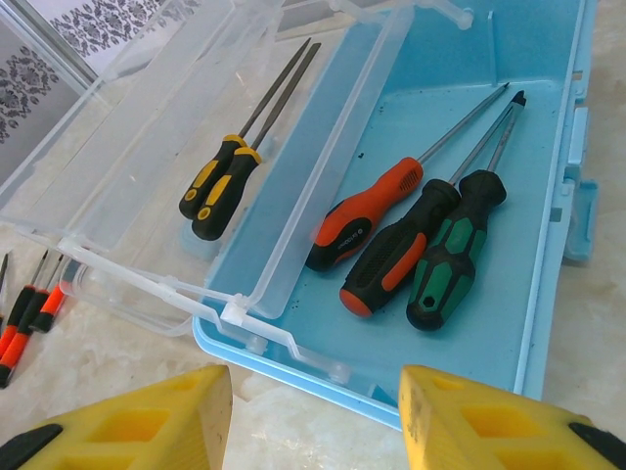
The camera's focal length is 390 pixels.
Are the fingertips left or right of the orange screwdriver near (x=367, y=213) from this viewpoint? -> left
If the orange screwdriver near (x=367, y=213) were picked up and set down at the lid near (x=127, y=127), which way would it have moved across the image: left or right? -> left
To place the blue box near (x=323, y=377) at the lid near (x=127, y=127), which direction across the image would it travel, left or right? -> left
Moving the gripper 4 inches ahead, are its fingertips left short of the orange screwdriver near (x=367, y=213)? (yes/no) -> yes
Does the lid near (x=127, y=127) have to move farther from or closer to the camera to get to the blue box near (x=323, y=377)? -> closer
